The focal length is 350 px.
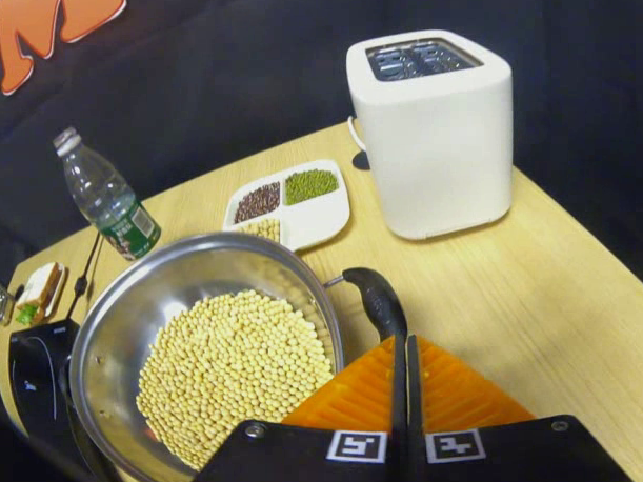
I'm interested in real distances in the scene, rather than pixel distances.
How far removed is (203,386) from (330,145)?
39.3 centimetres

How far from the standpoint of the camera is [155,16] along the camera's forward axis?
0.393 meters

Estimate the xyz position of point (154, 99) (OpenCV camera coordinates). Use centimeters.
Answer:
(-31.8, -26.3, 50.4)

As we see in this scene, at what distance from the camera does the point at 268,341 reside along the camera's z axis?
0.274 m

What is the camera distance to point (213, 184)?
510 mm

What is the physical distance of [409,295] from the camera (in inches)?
10.24

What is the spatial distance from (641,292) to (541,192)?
0.504 feet

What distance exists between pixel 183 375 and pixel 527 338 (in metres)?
0.289

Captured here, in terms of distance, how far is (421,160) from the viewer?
222mm

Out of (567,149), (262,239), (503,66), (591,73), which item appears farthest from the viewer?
(567,149)

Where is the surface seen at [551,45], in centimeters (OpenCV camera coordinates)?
(41.6, -41.2, 41.8)

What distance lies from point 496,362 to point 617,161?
0.555m

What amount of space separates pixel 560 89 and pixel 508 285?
1.768 ft

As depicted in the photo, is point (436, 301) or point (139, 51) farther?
point (139, 51)

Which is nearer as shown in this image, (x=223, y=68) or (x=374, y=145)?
(x=374, y=145)

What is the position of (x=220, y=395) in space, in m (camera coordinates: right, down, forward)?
(-0.092, 0.147, 0.249)

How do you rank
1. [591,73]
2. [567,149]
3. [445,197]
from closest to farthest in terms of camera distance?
1. [445,197]
2. [591,73]
3. [567,149]

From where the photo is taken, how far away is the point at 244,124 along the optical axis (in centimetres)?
57.1

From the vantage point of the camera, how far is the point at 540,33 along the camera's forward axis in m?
0.427

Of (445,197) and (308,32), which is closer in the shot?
(445,197)

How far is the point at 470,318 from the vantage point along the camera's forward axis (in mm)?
225

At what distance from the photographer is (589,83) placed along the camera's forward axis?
39.7 cm

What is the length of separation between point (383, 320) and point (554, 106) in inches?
25.57
